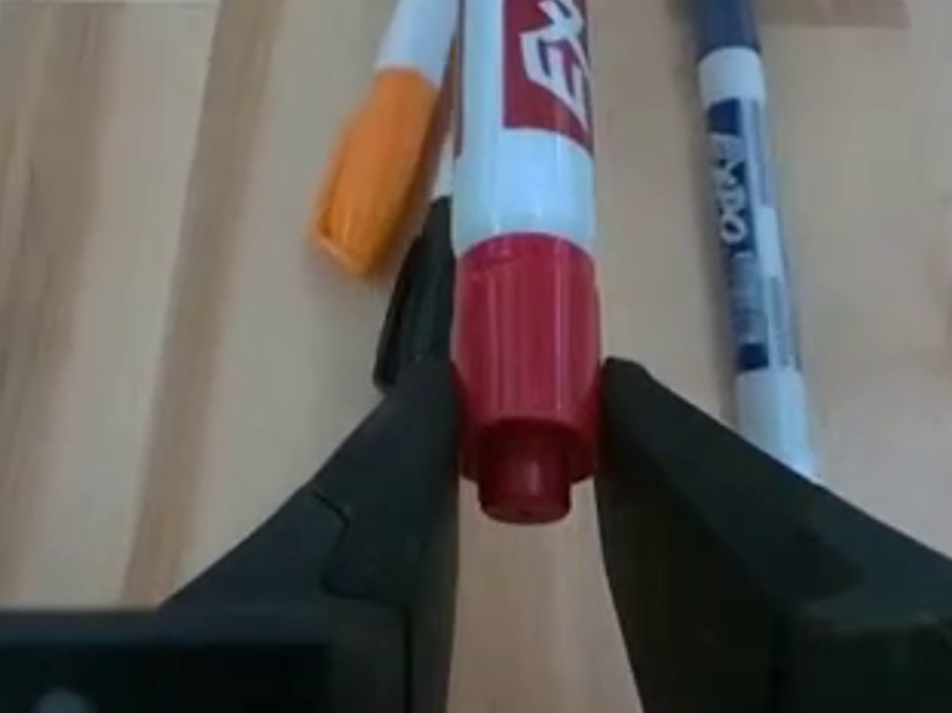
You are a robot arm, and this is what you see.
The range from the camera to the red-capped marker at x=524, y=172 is 11 cm.
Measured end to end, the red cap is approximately 3 cm.
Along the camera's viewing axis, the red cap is 10 cm out.
